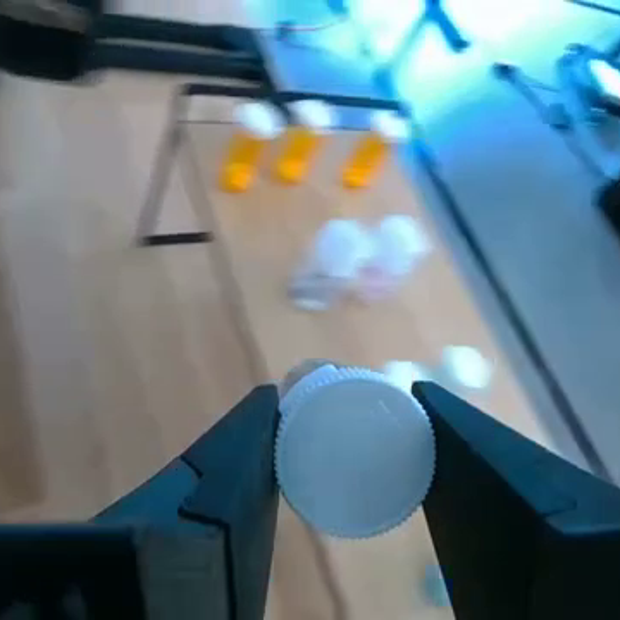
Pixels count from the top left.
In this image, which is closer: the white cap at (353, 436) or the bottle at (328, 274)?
The white cap.
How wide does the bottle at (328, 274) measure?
Roughly 1.2 inches.
